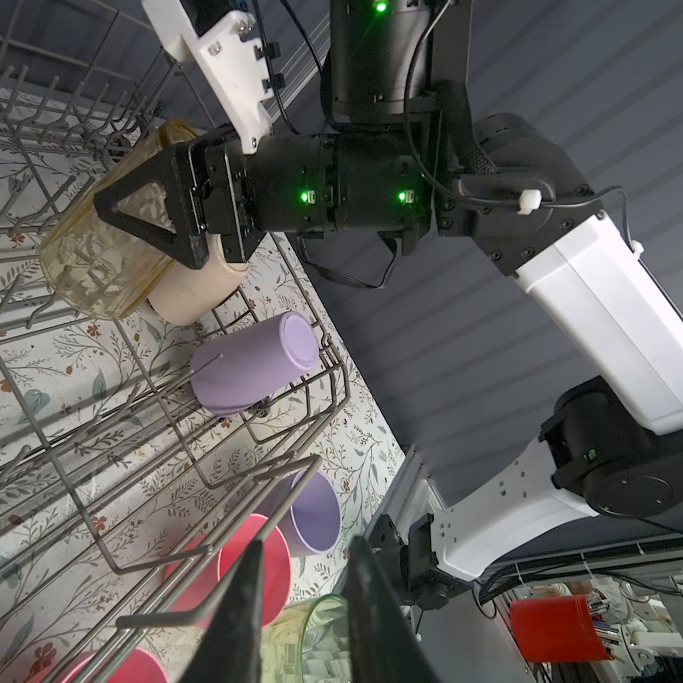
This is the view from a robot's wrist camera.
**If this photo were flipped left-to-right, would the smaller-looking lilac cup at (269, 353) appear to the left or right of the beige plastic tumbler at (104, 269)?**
left

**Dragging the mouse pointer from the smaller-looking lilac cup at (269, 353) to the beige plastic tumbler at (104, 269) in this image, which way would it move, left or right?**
left

